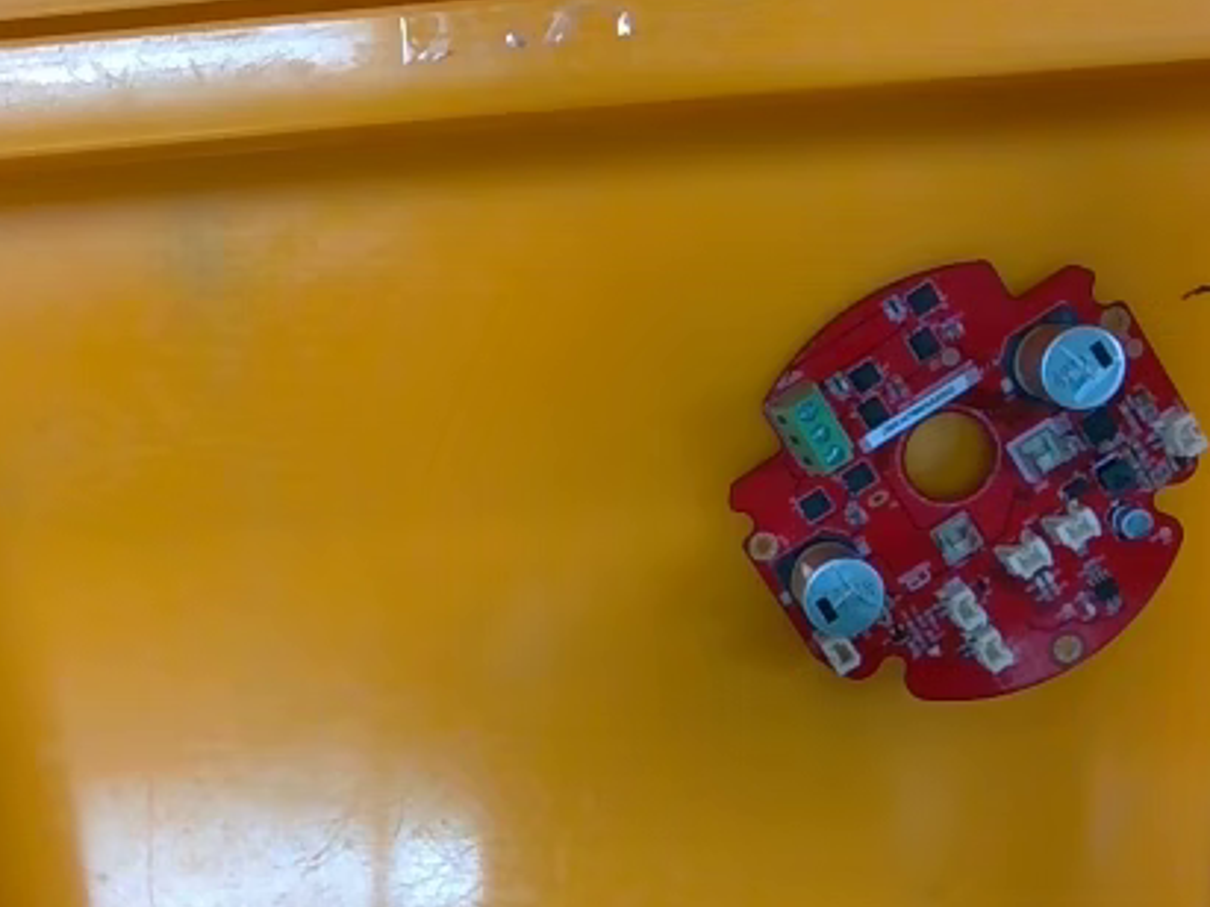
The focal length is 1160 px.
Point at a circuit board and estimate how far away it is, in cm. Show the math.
Pixel: (973, 481)
Edges: (850, 307), (1091, 656)
Size in the image = sqrt((1091 - 850)^2 + (656 - 307)^2) = 424 px
True size: about 9.1 cm
Distance = focal length * true size / size in the image = 1160 * 9.1 / 424 = 24.9 cm
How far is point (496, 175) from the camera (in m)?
0.224
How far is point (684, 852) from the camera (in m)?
0.275
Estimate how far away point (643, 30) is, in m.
0.157
